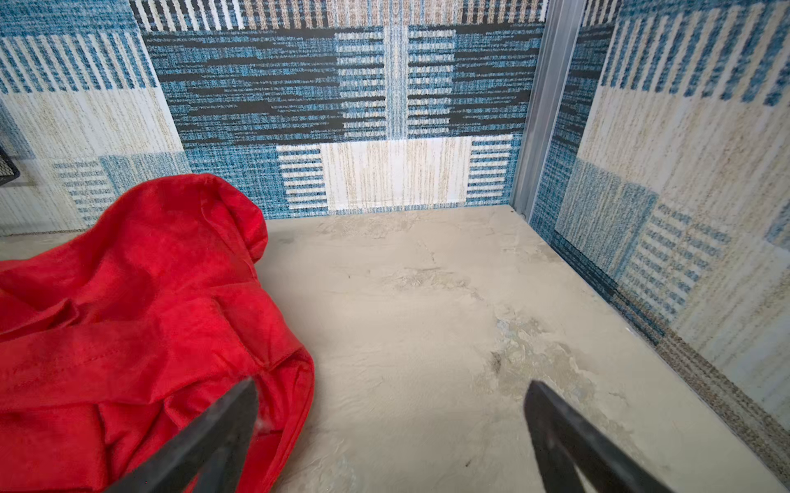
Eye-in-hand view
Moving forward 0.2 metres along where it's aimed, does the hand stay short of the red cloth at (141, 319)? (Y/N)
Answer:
N
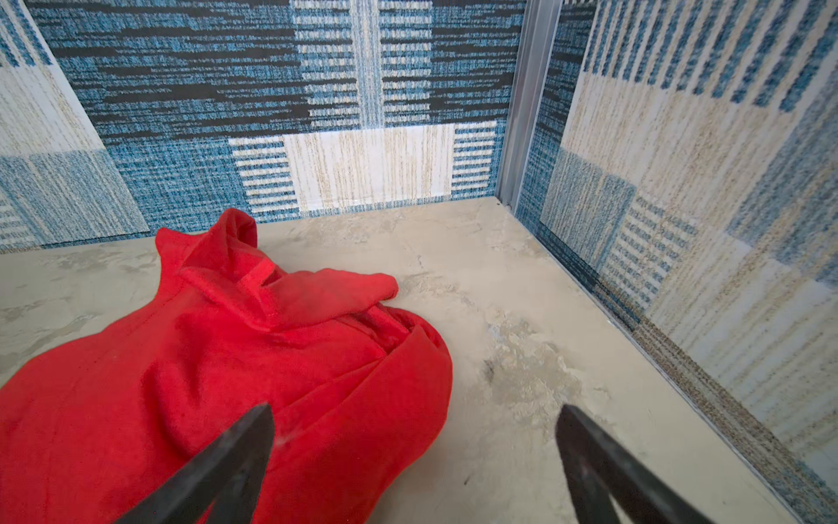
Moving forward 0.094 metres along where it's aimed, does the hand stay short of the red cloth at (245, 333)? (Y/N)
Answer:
N
